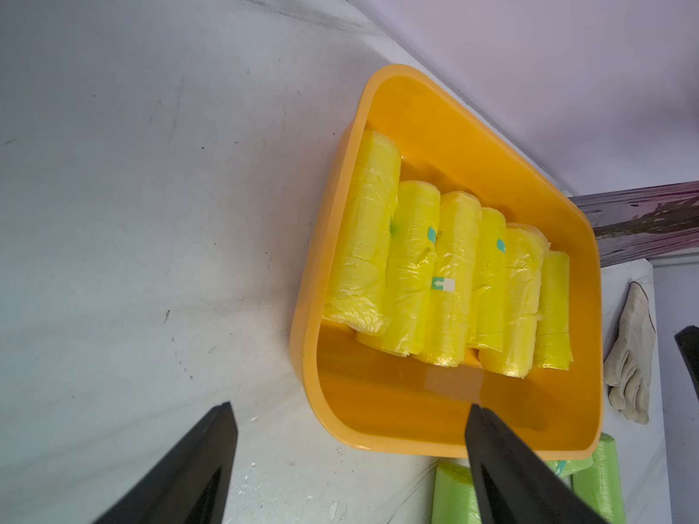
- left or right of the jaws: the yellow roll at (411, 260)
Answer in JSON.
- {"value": "right"}
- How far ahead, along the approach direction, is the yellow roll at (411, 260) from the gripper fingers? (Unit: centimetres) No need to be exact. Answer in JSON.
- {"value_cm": 14}
